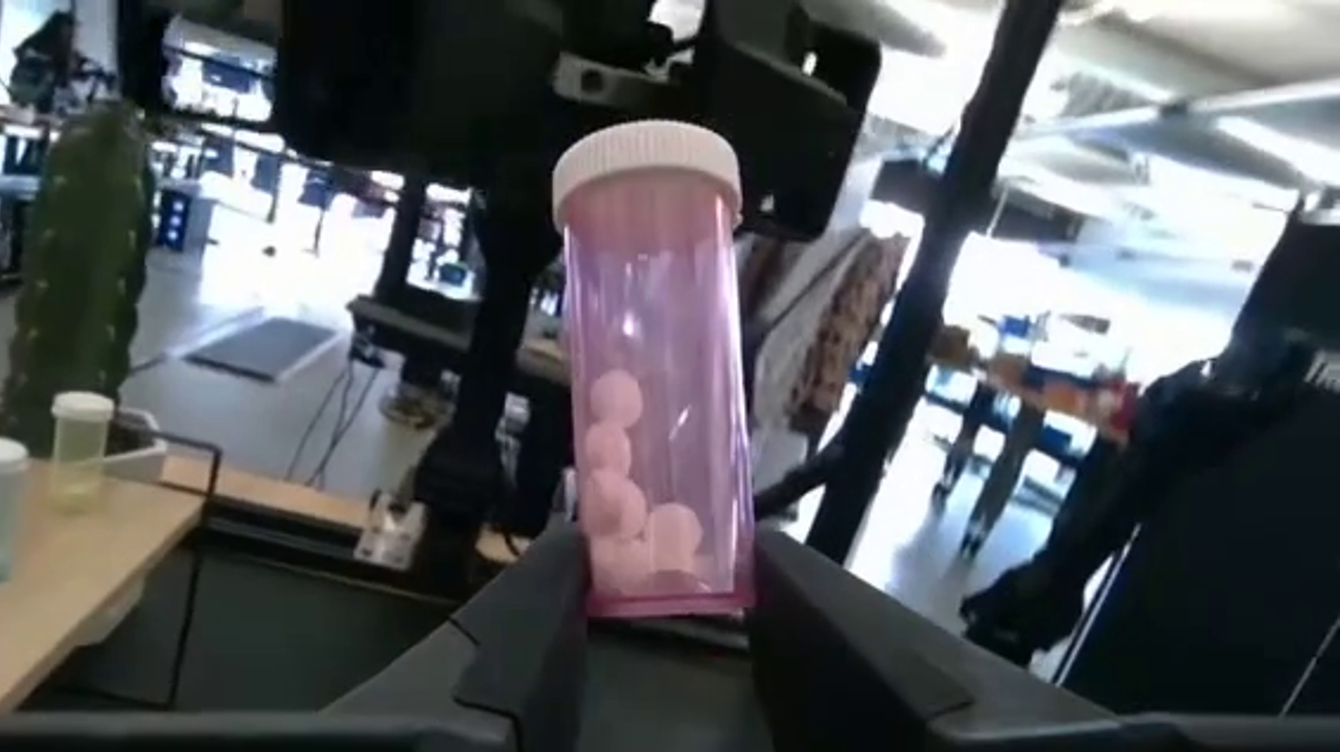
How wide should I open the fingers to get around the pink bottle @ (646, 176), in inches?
about 0.9 inches
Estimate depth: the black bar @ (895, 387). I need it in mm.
about 712 millimeters
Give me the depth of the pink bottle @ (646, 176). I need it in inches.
about 4.1 inches
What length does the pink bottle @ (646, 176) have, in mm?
about 67 millimeters
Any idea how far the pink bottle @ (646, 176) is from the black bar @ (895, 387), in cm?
about 66.8 centimeters
